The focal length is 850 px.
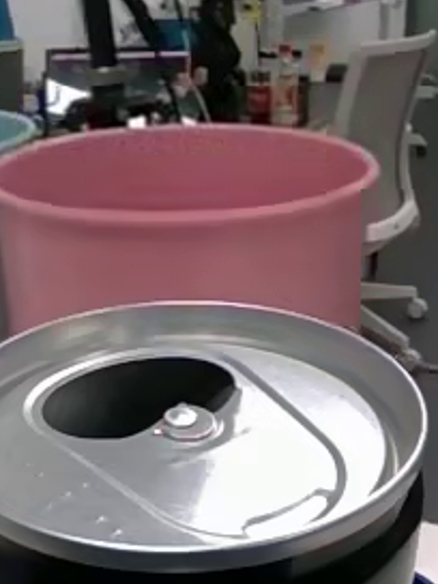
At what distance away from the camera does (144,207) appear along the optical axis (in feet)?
1.431

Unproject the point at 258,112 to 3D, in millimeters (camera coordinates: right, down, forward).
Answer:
(101, -465, 2192)

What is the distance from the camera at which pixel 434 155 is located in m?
5.103

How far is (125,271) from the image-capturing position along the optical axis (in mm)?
292

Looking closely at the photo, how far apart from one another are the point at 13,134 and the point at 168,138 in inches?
3.78

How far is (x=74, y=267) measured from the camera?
0.298 metres

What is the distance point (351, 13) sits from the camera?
4499mm

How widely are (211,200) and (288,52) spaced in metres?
1.773

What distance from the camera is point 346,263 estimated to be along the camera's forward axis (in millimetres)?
326

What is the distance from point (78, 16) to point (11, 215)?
2404 millimetres

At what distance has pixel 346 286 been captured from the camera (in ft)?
1.090

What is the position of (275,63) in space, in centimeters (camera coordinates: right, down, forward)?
(14.0, -57.1, 211.3)

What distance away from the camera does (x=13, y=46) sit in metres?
1.978

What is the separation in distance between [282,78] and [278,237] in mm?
1898

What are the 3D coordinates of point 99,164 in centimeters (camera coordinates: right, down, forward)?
(-6.0, -6.4, 42.1)

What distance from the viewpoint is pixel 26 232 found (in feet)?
1.004
